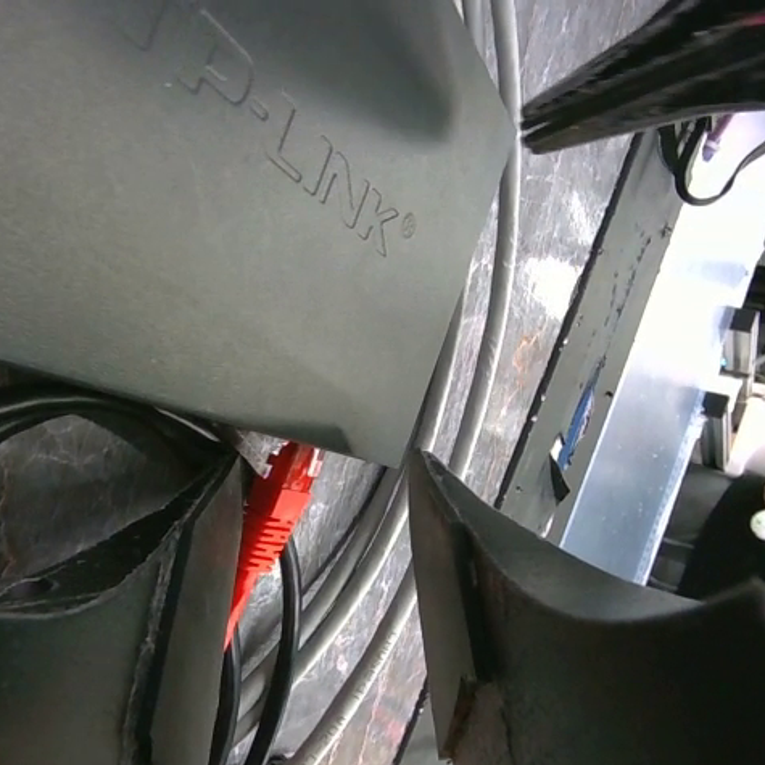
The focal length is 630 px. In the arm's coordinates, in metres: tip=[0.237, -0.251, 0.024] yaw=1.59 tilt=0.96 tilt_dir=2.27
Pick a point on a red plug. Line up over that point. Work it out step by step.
Red plug: pixel (279, 498)
Going straight down, the gripper lands at: (308, 462)
Offset right in the picture ≈ -0.012 m
Offset up in the picture ≈ -0.004 m
Picture right, in the arm's axes = (cos(yaw), sin(yaw)) = (cos(1.59), sin(1.59)) = (-0.019, 1.000)
Picture up, in the arm's axes = (-sin(yaw), cos(yaw)) = (-1.000, -0.019)
Move = offset right × picture right + offset up × picture up = -0.012 × (-0.019, 1.000) + (-0.004) × (-1.000, -0.019) = (0.004, -0.012) m
New position = tip + move = (0.237, -0.251) + (0.004, -0.012) = (0.241, -0.263) m
Length of the move = √(0.004² + (-0.012)²) = 0.013 m
Already lined up (within 0.02 m)? 0.013 < 0.02, so yes
